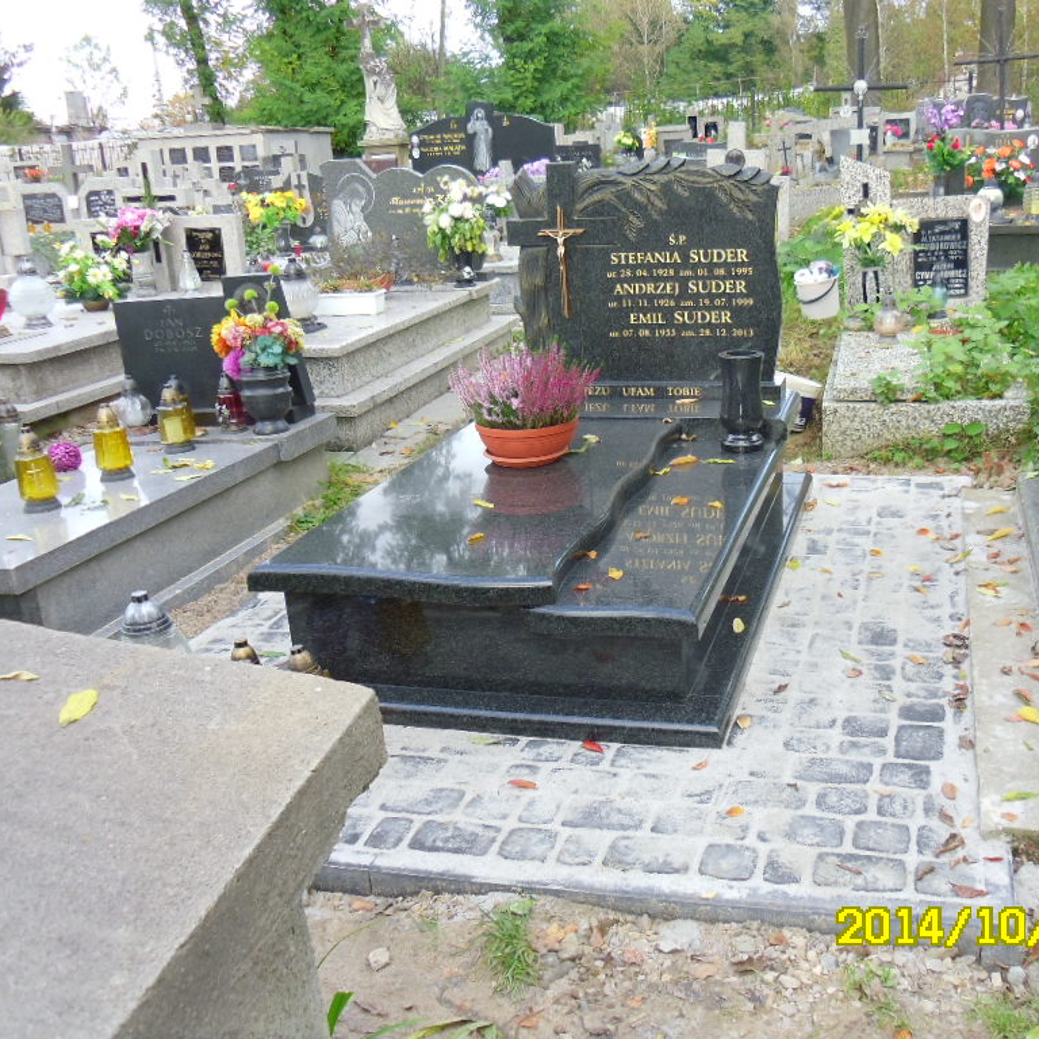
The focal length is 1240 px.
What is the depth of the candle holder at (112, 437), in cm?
360.5
